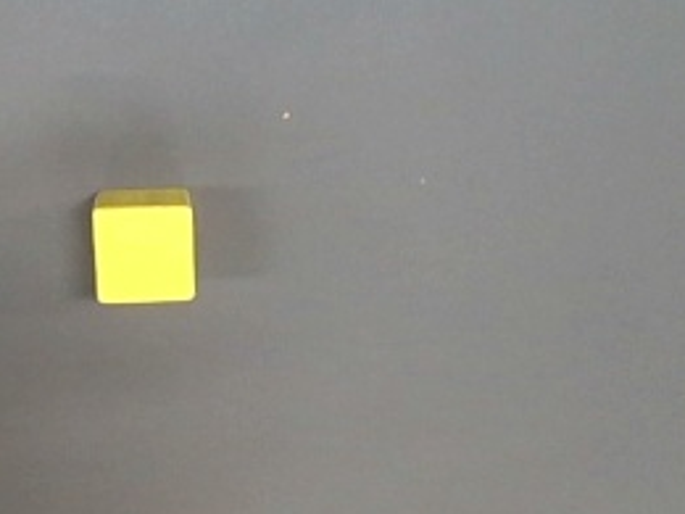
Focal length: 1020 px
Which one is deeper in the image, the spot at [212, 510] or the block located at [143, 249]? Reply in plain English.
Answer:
Of the pair the block located at [143, 249] and the spot at [212, 510], the one farther out is the spot at [212, 510].
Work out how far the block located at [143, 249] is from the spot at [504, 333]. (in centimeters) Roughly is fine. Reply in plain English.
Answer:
As the crow flies, the block located at [143, 249] to the spot at [504, 333] is 22 cm.
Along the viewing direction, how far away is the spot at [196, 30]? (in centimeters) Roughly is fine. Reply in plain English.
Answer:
The distance between the lens and the spot at [196, 30] is 53 cm.
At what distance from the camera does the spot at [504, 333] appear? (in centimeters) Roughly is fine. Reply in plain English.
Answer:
The camera is separated from the spot at [504, 333] by 60 cm.
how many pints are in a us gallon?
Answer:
8 pints
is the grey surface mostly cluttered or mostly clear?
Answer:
mostly clear
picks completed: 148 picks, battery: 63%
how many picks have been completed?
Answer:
148 picks
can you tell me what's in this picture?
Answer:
a single yellow block sits on a plain grey surface, with a couple of tiny specks nearby.
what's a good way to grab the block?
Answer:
come straight down and close the gripper on two opposite sides of it.
